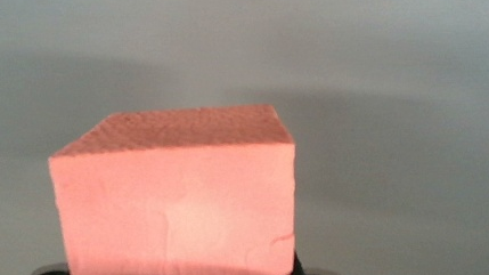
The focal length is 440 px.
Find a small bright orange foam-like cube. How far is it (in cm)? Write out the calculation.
Pixel: (177, 199)
Endpoints: (63, 232), (293, 232)
Size in pixels = 293 - 63 = 230 px
Actual size ≈ 5.8 cm
Distance = focal length × actual size / size in pixels = 440 × 5.8 / 230 = 11.1 cm
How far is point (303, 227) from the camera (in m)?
0.294
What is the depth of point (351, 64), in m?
0.271
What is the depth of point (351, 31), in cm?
26.7
